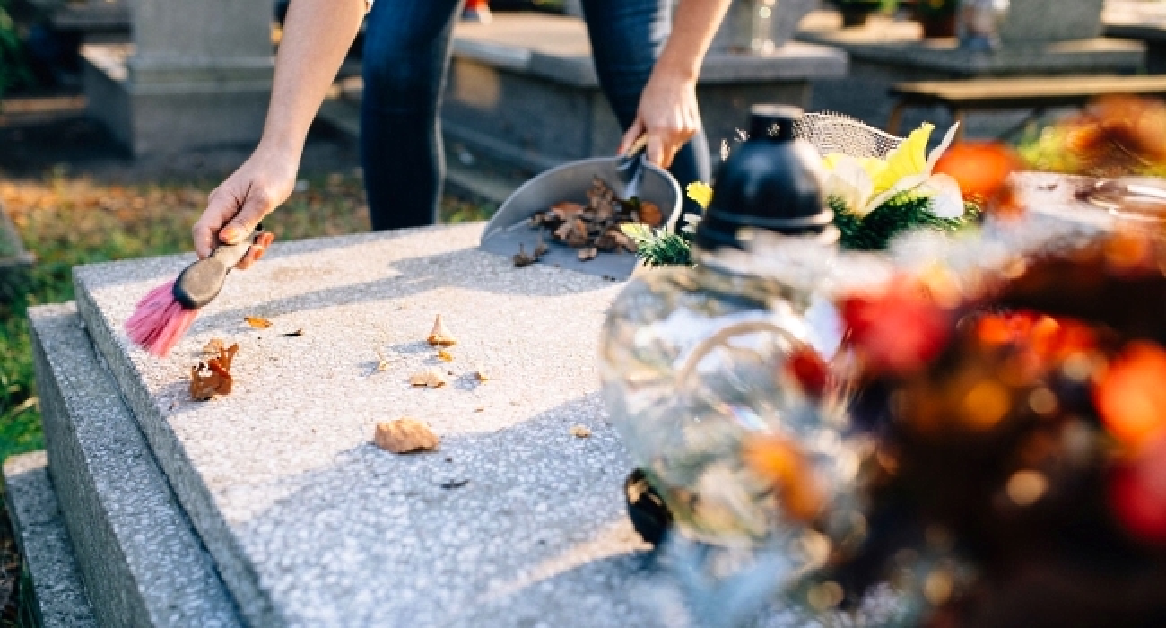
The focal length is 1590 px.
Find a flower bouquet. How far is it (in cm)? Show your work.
Pixel: (854, 189)
Endpoints: (625, 228), (948, 174)
Span in pixels = √((948 - 625)² + (228 - 174)²) = 327 px
Physical span ≈ 28.9 cm
Distance = focal length × physical span / span in pixels = 1590 × 28.9 / 327 = 140.5 cm
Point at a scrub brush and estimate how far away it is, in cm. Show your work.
Pixel: (185, 296)
Endpoints: (135, 341), (262, 226)
Span in pixels = √((262 - 135)² + (341 - 226)²) = 171 px
Physical span ≈ 15.9 cm
Distance = focal length × physical span / span in pixels = 1590 × 15.9 / 171 = 147.8 cm
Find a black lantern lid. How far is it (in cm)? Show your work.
Pixel: (766, 183)
Endpoints: (732, 246), (800, 110)
Span in pixels = √((800 - 732)² + (246 - 110)²) = 152 px
Physical span ≈ 11.0 cm
Distance = focal length × physical span / span in pixels = 1590 × 11.0 / 152 = 115.1 cm
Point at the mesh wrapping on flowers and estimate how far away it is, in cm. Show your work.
Pixel: (844, 135)
Endpoints: (793, 124), (896, 146)
Span in pixels = √((896 - 793)² + (146 - 124)²) = 105 px
Physical span ≈ 10.0 cm
Distance = focal length × physical span / span in pixels = 1590 × 10.0 / 105 = 151.4 cm
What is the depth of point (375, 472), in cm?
130.8
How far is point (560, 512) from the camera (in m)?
1.26
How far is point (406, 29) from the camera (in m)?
2.02
